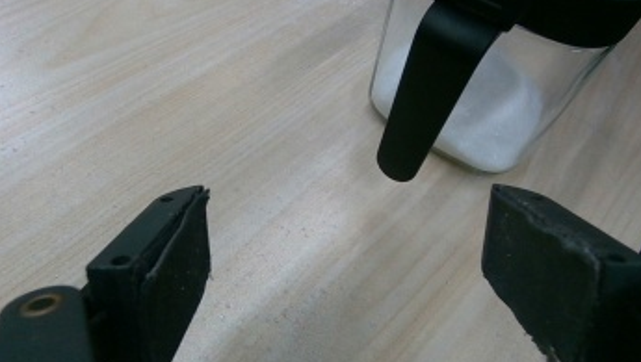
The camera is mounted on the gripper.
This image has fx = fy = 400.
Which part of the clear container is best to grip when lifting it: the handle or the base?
Handle

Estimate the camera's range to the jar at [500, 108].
5.5 in

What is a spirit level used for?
A spirit level is used to check whether a surface is perfectly horizontal or vertical.

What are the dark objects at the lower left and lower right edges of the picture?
They are the jaws of the gripper.

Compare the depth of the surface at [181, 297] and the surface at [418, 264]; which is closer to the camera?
the surface at [181, 297]

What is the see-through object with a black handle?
It is a clear container, like a glass jug or coffee pot.

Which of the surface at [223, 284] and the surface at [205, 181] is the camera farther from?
the surface at [205, 181]

